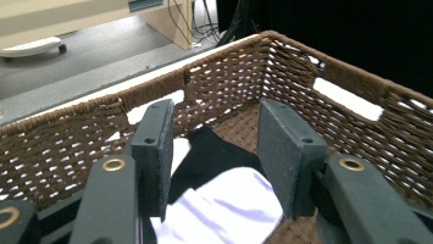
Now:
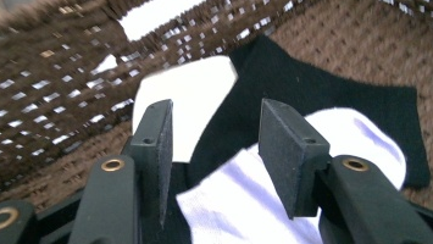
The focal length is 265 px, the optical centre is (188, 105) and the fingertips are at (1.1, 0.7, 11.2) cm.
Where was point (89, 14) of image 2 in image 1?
[112, 108]
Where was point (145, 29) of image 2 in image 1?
[139, 119]
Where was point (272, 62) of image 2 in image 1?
[209, 141]
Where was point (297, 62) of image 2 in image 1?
[224, 141]
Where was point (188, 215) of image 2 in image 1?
[157, 232]
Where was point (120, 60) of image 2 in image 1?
[122, 135]
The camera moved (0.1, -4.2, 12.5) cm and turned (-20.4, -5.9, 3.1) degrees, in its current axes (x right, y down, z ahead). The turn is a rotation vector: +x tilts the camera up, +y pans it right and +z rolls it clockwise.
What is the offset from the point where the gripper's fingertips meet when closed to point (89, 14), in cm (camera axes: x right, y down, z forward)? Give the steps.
Same point in image 1: (112, 108)
Lens distortion: small
With the camera's turn undone = (112, 108) rotated by (20.4, 5.9, -3.1) degrees = (135, 15)
Parallax in x = 135 − 89 = 46 px
Pixels from centre = 135 − 188 = -53 px
Depth = (focal length × move right − pixels from centre × move ahead) ÷ parallax = (265 × 0.1 − (-53) × 12.5) ÷ 46 = (26.5 − (-662.5)) ÷ 46 = 689 ÷ 46 = 15.0 cm
Right of the camera = (x − centre x) × depth ÷ focal length = (89 − 188) × 15.0 ÷ 265 = -5.6 cm
Down from the camera = (y − centre y) × depth ÷ focal length = (14 − 105) × 15.0 ÷ 265 = -5.2 cm
Offset = (right, down, depth) − fingertips = (-5.6, -5.2, 15.0) − (1.1, 0.7, 11.2) = (-6.7, -5.9, 3.8) cm
Between the fingers? no
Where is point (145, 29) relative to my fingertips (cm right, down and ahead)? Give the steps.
Same point in image 1: (139, 119)
Lens distortion: small
With the camera's turn undone = (139, 119) rotated by (20.4, 5.9, -3.1) degrees = (164, 25)
Parallax in x = 164 − 145 = 19 px
Pixels from centre = 164 − 188 = -24 px
Depth = (focal length × move right − pixels from centre × move ahead) ÷ parallax = (265 × 0.1 − (-24) × 12.5) ÷ 19 = (26.5 − (-300)) ÷ 19 = 326.5 ÷ 19 = 17.2 cm
Right of the camera = (x − centre x) × depth ÷ focal length = (145 − 188) × 17.2 ÷ 265 = -2.8 cm
Down from the camera = (y − centre y) × depth ÷ focal length = (29 − 105) × 17.2 ÷ 265 = -4.9 cm
Offset = (right, down, depth) − fingertips = (-2.8, -4.9, 17.2) − (1.1, 0.7, 11.2) = (-3.9, -5.6, 6.0) cm
Between the fingers? no
